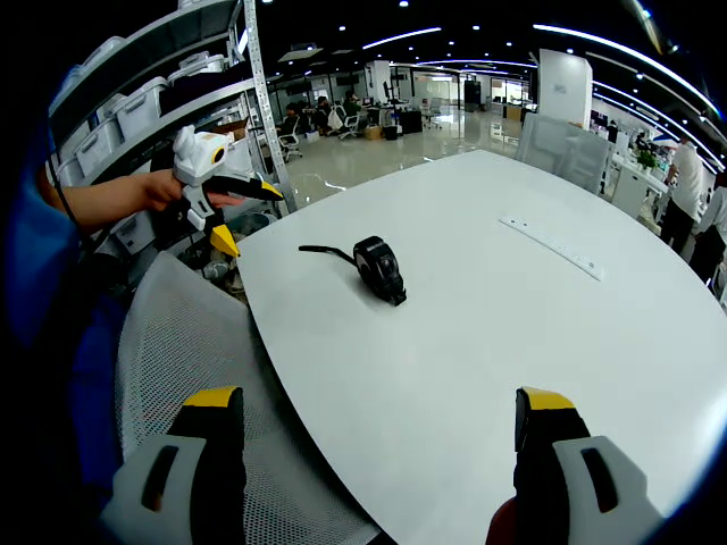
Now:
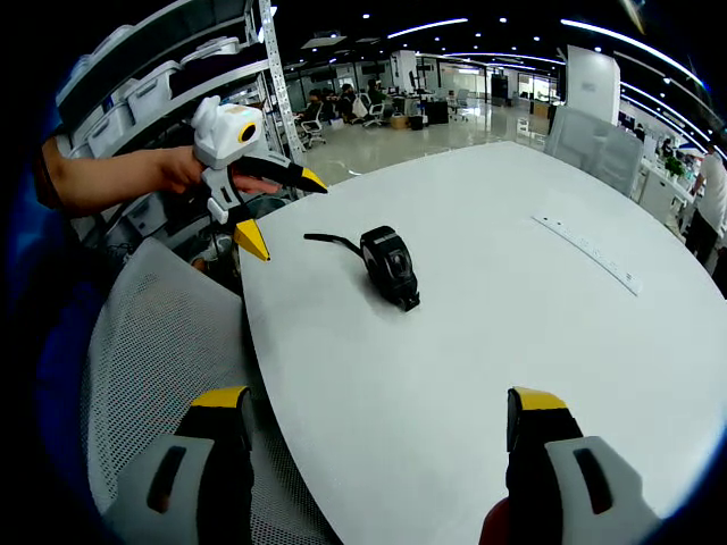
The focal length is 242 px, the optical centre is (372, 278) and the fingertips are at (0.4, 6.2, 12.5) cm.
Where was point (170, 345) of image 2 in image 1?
[193, 346]
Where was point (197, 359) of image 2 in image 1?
[216, 358]
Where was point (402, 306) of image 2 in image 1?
[392, 302]
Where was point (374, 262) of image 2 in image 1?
[367, 267]
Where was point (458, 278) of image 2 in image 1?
[438, 277]
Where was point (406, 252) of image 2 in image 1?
[392, 256]
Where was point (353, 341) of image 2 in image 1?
[349, 338]
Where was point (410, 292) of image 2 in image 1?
[398, 290]
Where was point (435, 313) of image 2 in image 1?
[424, 311]
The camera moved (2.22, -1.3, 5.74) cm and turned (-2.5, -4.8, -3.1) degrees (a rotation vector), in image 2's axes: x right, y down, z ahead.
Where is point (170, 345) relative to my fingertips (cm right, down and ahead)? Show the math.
Match in image 1: (193, 346)
Lens distortion: too large to triangulate
Depth: about 19.8 cm
Right of the camera: about -23.1 cm
Down from the camera: about 7.7 cm
From the fingertips = (right, down, depth) - fingertips = (-23.1, 7.7, 19.8) - (0.4, 6.2, 12.5) = (-23.5, 1.5, 7.3) cm
Between the fingers? no
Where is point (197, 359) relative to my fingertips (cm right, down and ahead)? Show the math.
Match in image 1: (216, 358)
Lens distortion: too large to triangulate
Depth: about 22.7 cm
Right of the camera: about -21.4 cm
Down from the camera: about 9.9 cm
From the fingertips = (right, down, depth) - fingertips = (-21.4, 9.9, 22.7) - (0.4, 6.2, 12.5) = (-21.8, 3.7, 10.2) cm
Between the fingers? no
